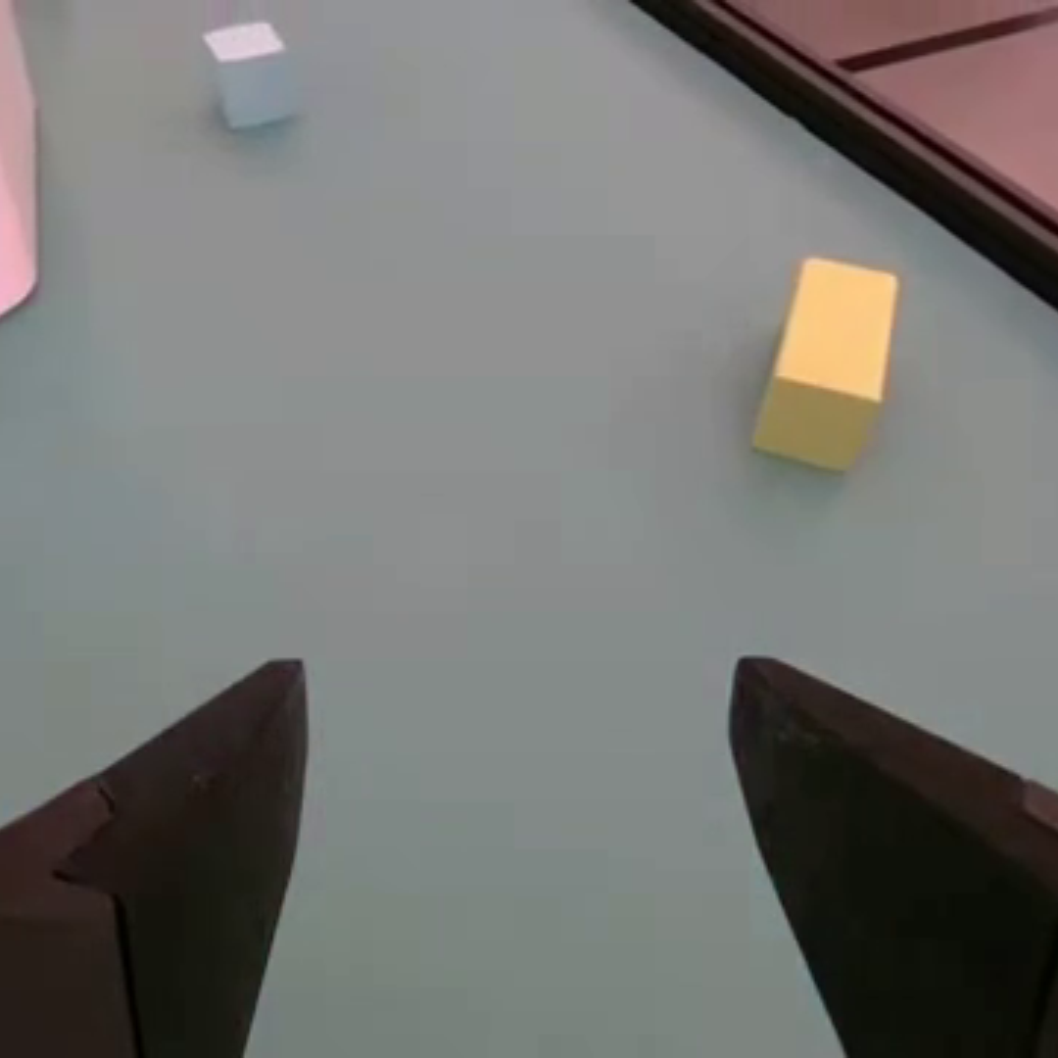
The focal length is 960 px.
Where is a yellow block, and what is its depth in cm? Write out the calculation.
Pixel: (821, 407)
Edge pixels: (784, 350), (883, 378)
Size in the image = sqrt((883 - 784)**2 + (378 - 350)**2) = 103 px
Real size ~ 2.8 cm
Depth = focal length * real size / size in the image = 960 * 2.8 / 103 = 26.1 cm
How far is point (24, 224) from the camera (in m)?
0.335
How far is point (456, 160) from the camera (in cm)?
39.5
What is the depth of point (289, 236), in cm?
36.5
